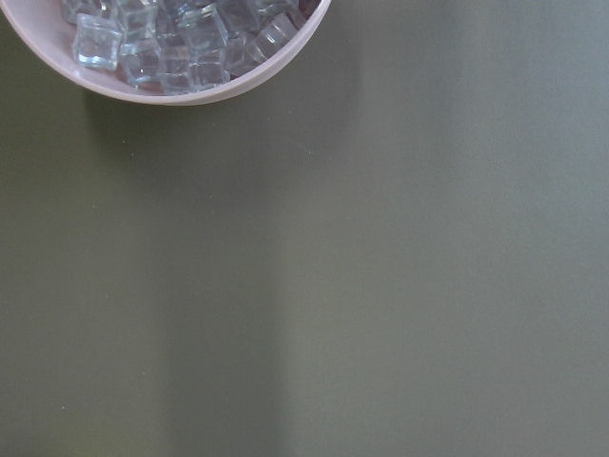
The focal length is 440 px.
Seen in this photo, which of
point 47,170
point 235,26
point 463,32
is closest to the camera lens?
point 235,26

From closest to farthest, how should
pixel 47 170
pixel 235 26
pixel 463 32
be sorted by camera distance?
pixel 235 26, pixel 463 32, pixel 47 170

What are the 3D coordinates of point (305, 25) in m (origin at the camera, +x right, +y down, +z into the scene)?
(0.000, -0.101, 0.220)

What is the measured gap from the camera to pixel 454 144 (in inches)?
12.28

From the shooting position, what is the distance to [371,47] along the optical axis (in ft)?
1.029

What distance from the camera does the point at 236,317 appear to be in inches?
12.92

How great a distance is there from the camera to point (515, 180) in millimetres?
310

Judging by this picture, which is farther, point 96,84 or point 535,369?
point 535,369

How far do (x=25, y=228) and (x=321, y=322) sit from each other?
237 millimetres

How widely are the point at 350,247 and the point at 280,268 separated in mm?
54

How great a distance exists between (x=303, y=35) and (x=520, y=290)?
0.747ft

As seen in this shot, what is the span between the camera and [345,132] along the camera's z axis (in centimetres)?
31.7

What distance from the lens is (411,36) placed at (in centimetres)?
31.1

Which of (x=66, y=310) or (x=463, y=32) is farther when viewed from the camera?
(x=66, y=310)

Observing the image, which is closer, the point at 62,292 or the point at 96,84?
the point at 96,84

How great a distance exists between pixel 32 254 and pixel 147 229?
0.093m

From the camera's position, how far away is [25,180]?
335mm

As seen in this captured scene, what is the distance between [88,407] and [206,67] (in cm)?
27.0

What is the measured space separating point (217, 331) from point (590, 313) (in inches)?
10.56

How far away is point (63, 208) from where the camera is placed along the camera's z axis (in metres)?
0.334

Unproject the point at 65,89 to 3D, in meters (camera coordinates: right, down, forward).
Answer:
(-0.181, -0.104, 0.330)

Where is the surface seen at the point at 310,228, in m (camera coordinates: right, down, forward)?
(0.004, 0.001, 0.322)

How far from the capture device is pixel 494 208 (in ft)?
1.022
